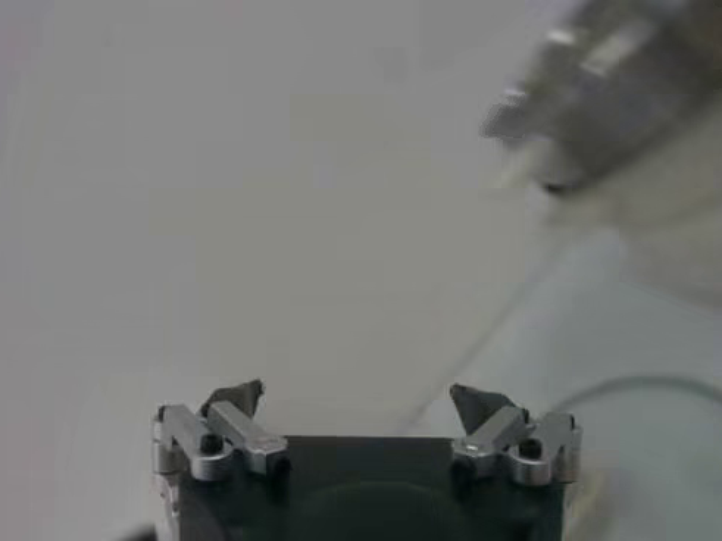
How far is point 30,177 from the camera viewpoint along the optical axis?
0.64 metres

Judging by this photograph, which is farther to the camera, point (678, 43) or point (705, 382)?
point (705, 382)

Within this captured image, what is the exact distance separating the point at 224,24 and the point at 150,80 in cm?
12.4

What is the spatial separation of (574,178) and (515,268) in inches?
14.33

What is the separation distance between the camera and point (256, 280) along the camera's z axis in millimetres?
683

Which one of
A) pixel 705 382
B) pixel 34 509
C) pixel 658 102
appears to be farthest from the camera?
pixel 34 509

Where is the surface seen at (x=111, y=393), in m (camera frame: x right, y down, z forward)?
(-0.369, 0.181, 0.692)

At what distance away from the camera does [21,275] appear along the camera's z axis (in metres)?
0.66

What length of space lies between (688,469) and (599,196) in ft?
0.61

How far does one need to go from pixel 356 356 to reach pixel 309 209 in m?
0.22

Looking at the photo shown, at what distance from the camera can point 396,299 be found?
697mm

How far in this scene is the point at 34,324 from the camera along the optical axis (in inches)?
26.47

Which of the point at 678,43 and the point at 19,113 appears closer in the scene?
the point at 678,43

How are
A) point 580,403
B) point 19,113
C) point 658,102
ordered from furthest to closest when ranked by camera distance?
point 19,113 > point 580,403 > point 658,102

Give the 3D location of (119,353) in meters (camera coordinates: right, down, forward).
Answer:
(-0.351, 0.121, 0.685)

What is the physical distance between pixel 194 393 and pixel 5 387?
11.05 inches

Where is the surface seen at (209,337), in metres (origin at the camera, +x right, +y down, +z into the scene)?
(-0.219, 0.097, 0.690)

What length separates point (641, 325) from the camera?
1.467 feet

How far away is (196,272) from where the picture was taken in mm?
677

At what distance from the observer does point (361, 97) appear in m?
0.66

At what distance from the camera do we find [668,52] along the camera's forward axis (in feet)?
0.82

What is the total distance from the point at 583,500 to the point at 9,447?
0.78 metres

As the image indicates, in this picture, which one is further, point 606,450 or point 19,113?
point 19,113
